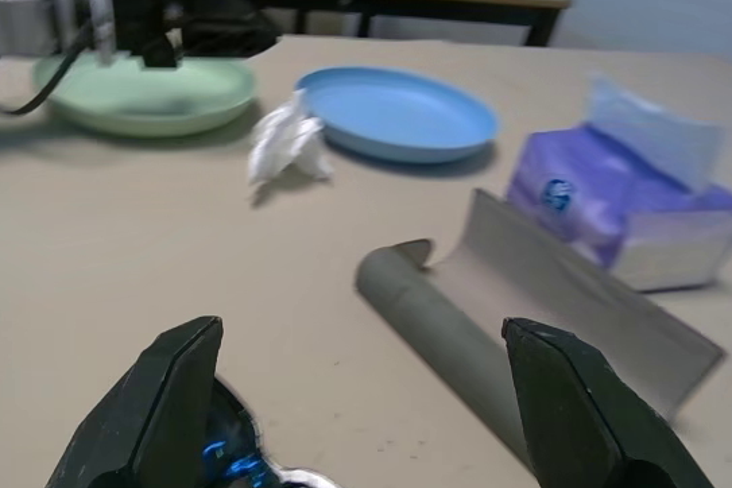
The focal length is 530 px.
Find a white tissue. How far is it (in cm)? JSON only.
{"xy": [287, 135], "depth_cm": 37.0}
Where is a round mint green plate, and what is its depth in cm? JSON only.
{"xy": [128, 100], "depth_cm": 46.1}
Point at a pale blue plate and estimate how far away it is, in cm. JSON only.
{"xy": [398, 115], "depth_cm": 51.5}
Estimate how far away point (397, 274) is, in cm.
28.6
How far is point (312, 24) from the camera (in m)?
1.380
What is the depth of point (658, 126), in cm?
31.9
